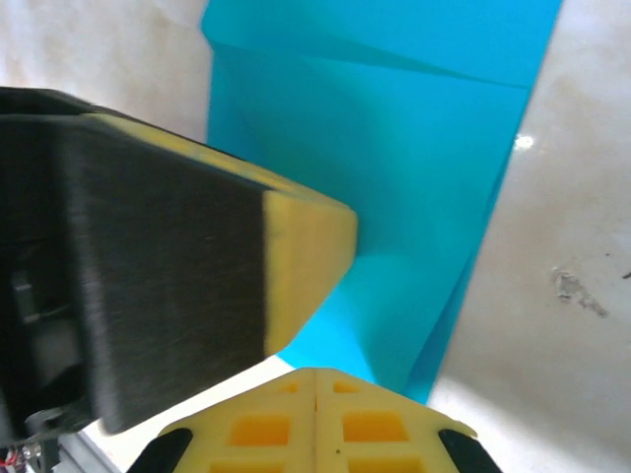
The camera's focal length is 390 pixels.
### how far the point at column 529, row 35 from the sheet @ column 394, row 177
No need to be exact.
40 millimeters

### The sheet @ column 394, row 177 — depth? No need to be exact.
99 millimeters

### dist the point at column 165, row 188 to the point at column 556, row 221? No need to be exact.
77 millimeters

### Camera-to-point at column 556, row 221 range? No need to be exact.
81 millimeters

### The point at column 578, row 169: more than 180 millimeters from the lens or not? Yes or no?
no

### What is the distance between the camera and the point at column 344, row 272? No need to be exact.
104 millimeters

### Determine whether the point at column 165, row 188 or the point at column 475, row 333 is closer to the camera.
the point at column 165, row 188

